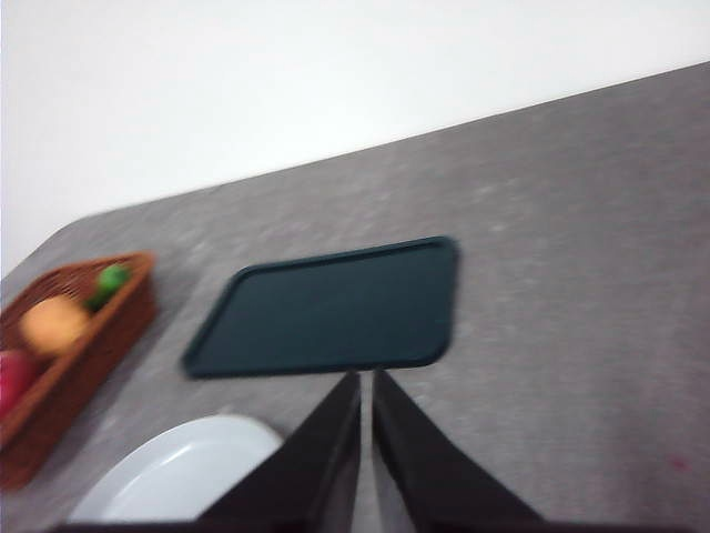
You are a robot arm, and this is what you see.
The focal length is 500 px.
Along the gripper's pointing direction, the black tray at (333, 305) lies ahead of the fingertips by 32.7 centimeters.
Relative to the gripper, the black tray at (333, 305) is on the left.
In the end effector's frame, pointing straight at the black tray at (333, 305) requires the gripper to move down.
